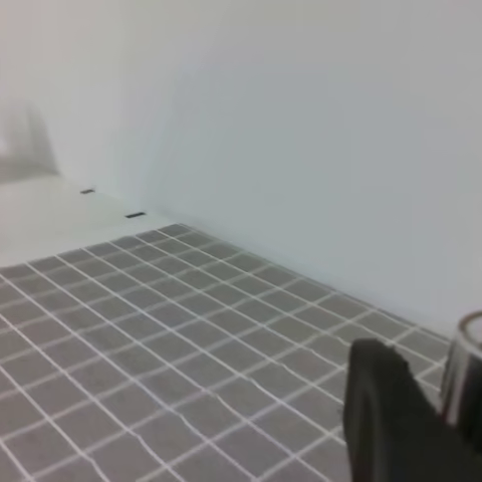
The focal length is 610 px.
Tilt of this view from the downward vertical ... 70°
